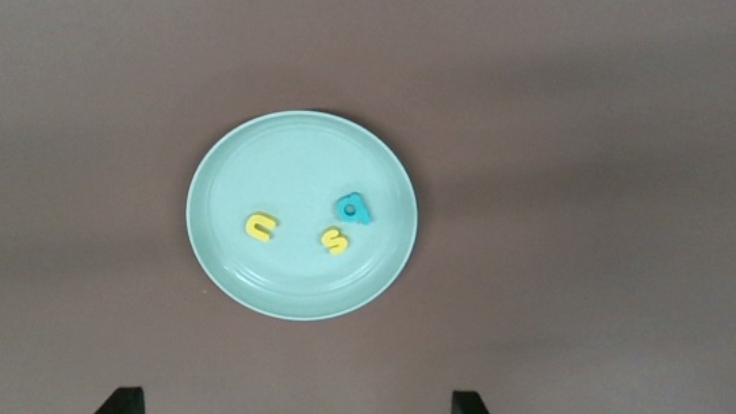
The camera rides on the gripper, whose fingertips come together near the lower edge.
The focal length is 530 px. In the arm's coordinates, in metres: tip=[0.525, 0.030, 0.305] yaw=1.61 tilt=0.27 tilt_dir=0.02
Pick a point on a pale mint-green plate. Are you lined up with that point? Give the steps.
Pale mint-green plate: pixel (284, 165)
Spot straight below the gripper: (322, 146)
Error right in the picture ≈ -0.032 m
Error up in the picture ≈ -0.017 m
Picture right, in the arm's axes = (cos(yaw), sin(yaw)) = (cos(1.61), sin(1.61)) = (-0.039, 0.999)
Picture up, in the arm's axes = (-sin(yaw), cos(yaw)) = (-0.999, -0.039)
Move = error right * picture right + error up * picture up = -0.032 * (-0.039, 0.999) + (-0.017) * (-0.999, -0.039) = (0.018, -0.031) m
Target = tip + move = (0.525, 0.030) + (0.018, -0.031) = (0.543, -0.001) m
Distance to move = sqrt(0.018^2 + (-0.031)^2) = 0.036 m
Lined up (within 0.02 m)? 0.036 >= 0.02, so no
